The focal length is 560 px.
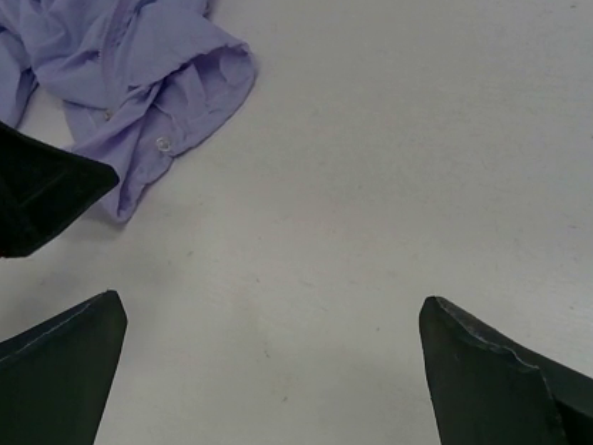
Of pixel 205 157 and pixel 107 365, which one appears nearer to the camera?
pixel 107 365

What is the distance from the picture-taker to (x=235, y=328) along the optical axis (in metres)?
0.382

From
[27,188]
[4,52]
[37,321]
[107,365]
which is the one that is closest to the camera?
[107,365]

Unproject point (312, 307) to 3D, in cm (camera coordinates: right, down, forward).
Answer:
(1.1, 5.6, 36.9)

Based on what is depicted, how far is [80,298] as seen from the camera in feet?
1.471

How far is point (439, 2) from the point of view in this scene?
0.477 meters

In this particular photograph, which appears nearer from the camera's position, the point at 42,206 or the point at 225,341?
the point at 42,206

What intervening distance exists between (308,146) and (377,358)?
0.184 meters

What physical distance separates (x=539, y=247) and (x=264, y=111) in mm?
254

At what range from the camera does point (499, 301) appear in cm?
32.7

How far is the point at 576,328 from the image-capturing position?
303 mm

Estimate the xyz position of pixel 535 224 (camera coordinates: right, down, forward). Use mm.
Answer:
(147, 1, 344)

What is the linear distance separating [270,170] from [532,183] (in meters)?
0.194

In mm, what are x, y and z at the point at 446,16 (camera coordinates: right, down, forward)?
(123, -169, 465)

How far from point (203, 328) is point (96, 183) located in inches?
4.93

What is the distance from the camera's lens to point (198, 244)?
434 millimetres

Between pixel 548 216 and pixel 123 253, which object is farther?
pixel 123 253

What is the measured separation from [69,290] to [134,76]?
0.211 m

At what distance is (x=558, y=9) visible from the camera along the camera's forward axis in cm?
42.6

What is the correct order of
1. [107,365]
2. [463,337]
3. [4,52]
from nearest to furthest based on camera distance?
[463,337] → [107,365] → [4,52]

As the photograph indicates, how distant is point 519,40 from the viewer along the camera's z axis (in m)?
0.424

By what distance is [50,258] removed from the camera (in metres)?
0.486

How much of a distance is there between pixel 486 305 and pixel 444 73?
0.195m
